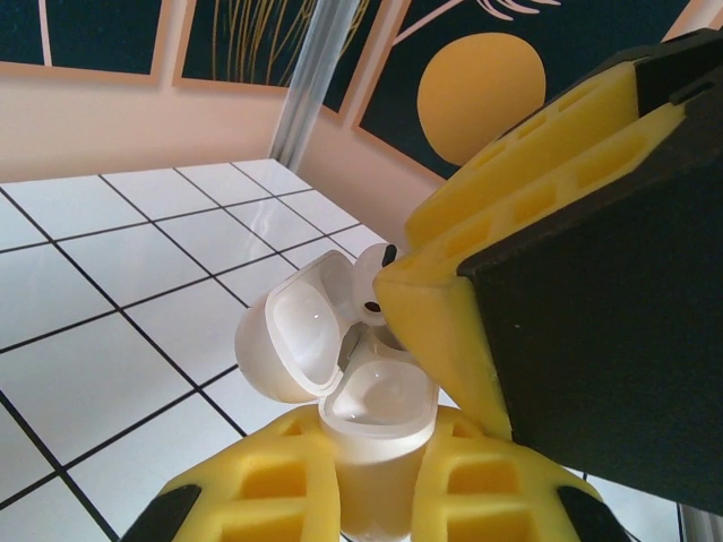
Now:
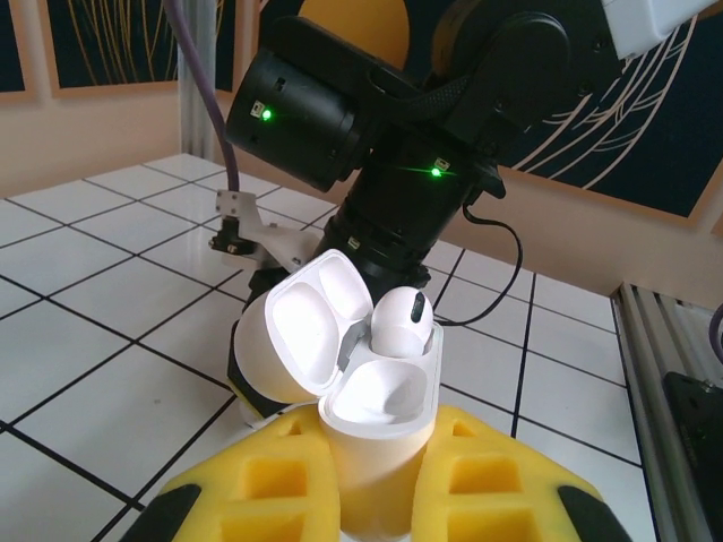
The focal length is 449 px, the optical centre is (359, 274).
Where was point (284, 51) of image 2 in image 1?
moved
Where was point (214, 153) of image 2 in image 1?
[300, 165]
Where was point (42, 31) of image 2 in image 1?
[184, 21]
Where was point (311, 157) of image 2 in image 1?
moved
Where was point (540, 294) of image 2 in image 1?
hidden
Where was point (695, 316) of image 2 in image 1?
out of view
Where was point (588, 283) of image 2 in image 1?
hidden
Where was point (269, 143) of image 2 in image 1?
moved
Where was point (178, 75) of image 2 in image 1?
[291, 83]
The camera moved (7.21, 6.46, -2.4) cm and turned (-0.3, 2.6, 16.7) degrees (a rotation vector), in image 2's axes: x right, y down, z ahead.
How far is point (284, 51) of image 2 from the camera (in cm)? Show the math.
Same point in image 1: it moved, so can't triangulate
Depth by eye ≈ 20.0 cm
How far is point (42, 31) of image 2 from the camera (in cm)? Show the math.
Same point in image 1: (184, 21)
Lens distortion: small
With the camera's turn undone = (184, 21) rotated by (0.3, -2.6, -16.7) degrees = (92, 78)
Shift in x = 92 - 42 = 50 px
Pixels from centre = 92 - 359 = -267 px
Depth = (focal length · move right - pixels from centre · move ahead) / shift = (449 · 7.21 - (-267) · (-2.4)) / 50 = (3237.29 - 640.8) / 50 = 2596.49 / 50 = 51.9 cm
